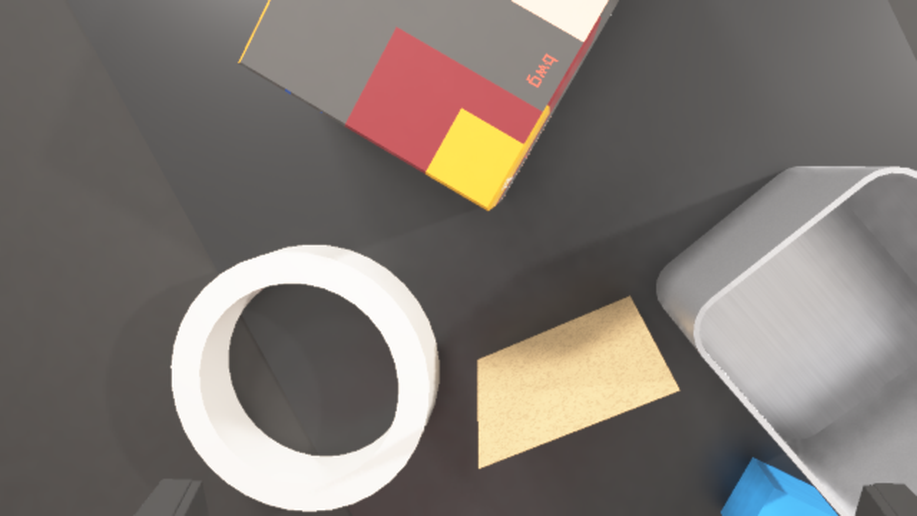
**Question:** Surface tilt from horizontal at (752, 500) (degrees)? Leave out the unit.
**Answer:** 90

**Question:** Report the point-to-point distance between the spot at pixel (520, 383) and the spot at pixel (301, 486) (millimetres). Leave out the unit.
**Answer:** 93

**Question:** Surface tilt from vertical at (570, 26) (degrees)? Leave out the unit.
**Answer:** 90

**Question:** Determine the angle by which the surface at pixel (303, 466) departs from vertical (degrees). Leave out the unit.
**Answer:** 0

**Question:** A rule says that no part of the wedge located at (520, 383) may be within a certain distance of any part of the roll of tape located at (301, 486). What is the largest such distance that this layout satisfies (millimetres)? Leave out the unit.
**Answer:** 15

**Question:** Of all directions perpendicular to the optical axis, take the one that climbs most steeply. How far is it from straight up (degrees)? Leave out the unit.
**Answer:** 79

